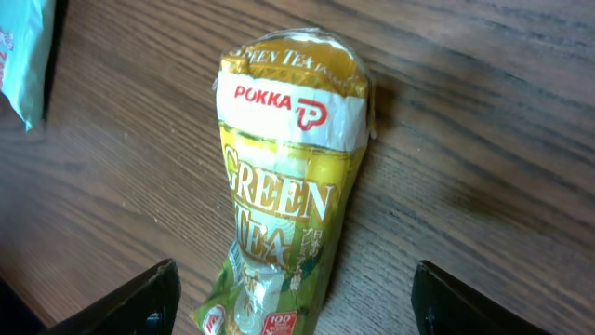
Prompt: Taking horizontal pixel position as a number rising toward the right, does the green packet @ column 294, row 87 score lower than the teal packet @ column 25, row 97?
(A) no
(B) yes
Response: A

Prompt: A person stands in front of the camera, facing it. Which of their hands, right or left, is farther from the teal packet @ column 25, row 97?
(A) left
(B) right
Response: A

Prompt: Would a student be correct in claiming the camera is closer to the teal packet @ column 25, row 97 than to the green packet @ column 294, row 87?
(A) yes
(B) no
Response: B

